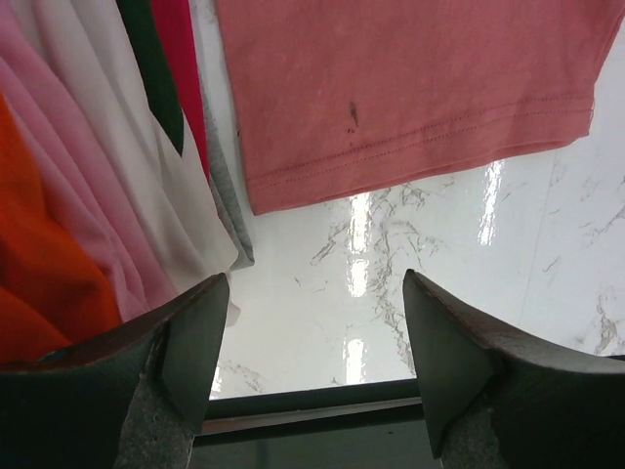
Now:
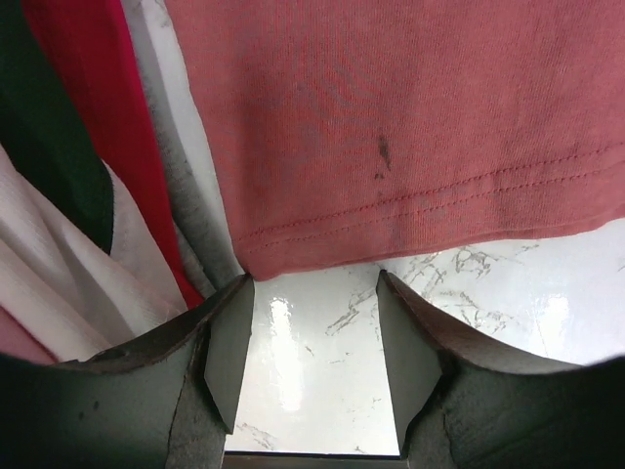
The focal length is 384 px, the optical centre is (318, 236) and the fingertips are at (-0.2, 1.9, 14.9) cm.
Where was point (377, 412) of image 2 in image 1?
[349, 340]
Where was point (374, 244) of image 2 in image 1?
[347, 182]
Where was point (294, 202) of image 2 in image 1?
[292, 150]
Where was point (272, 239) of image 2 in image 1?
[276, 180]
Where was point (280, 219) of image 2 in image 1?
[282, 164]
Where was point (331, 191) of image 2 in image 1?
[318, 142]
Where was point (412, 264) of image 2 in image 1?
[373, 199]
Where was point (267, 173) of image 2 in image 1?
[275, 128]
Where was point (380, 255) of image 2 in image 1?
[350, 191]
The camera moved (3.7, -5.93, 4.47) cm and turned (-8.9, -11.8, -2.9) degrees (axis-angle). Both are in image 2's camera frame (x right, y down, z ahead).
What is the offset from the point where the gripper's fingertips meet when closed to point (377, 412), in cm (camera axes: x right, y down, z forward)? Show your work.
Match in image 1: (349, 340)
Lens distortion: small
Corrected for the turn = (349, 340) rotated by (8.9, 11.8, 2.9) degrees = (425, 284)
Disparity in y = 284 − 412 = -128 px
Pixels from centre = 284 − 236 = 48 px
Depth = (focal length × move down − pixels from centre × move ahead) ÷ disparity = (384 × (-5.93) − 48 × 4.47) ÷ (-128) = (-2277.12 − 214.56) ÷ (-128) = -2491.68 ÷ (-128) = 19.5 cm
Right of the camera = (x − centre x) × depth ÷ focal length = (377 − 318) × 19.5 ÷ 384 = 3.0 cm
Down from the camera = (y − centre y) × depth ÷ focal length = (412 − 236) × 19.5 ÷ 384 = 8.9 cm
From the fingertips = (right, down, depth) − fingertips = (3.0, 8.9, 19.5) − (-0.2, 1.9, 14.9) = (3.2, 7.0, 4.6) cm
Between the fingers? no
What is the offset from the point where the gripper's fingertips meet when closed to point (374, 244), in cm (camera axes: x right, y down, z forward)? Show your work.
Match in image 1: (347, 182)
Lens distortion: small
Corrected for the turn = (347, 182) rotated by (8.9, 11.8, 2.9) degrees = (436, 119)
Disparity in y = 119 − 244 = -125 px
Pixels from centre = 119 − 236 = -117 px
Depth = (focal length × move down − pixels from centre × move ahead) ÷ disparity = (384 × (-5.93) − (-117) × 4.47) ÷ (-125) = (-2277.12 − (-522.99)) ÷ (-125) = -1754.13 ÷ (-125) = 14.0 cm
Right of the camera = (x − centre x) × depth ÷ focal length = (374 − 318) × 14.0 ÷ 384 = 2.0 cm
Down from the camera = (y − centre y) × depth ÷ focal length = (244 − 236) × 14.0 ÷ 384 = 0.3 cm
From the fingertips = (right, down, depth) − fingertips = (2.0, 0.3, 14.0) − (-0.2, 1.9, 14.9) = (2.2, -1.6, -0.9) cm
Between the fingers? maybe
